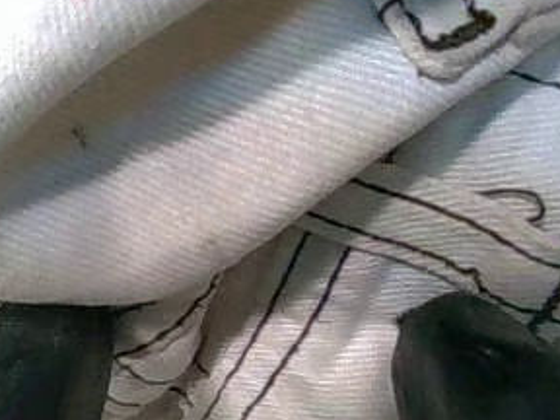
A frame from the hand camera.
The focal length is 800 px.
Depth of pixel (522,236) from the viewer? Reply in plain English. From the lens, pixel (522,236) is about 3.8 inches away.
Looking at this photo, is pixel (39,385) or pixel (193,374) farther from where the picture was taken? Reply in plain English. Of the pair pixel (39,385) and pixel (193,374), the one farther out is pixel (193,374).
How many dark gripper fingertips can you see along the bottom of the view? I can see two dark gripper fingertips.
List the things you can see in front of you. I can see folded white fabric with dark stitched lines and my dark gripper fingertips.
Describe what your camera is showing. It's a close-up of crumpled white cloth with dark stitching and loops, with black gripper tips at the lower left and lower right.
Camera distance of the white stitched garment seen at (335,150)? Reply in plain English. The white stitched garment seen at (335,150) sits 3.2 inches from the camera.
